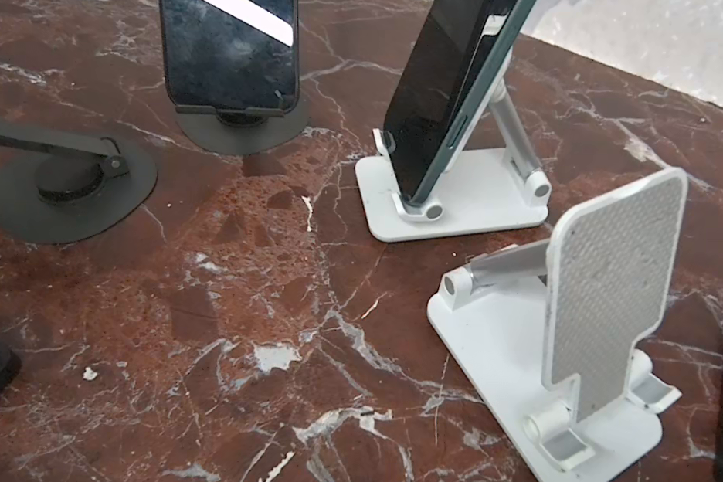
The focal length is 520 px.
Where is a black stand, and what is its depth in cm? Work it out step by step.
Location: (76, 182)
Edges: (49, 243), (72, 133)
Apparent span = √((72 − 49)² + (243 − 133)²) = 112 px
True span ≈ 5.6 cm
Distance from the camera = focal length × true span ÷ apparent span = 520 × 5.6 ÷ 112 = 26.0 cm
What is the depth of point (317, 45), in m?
0.415
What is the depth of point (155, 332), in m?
0.244
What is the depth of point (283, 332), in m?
0.252
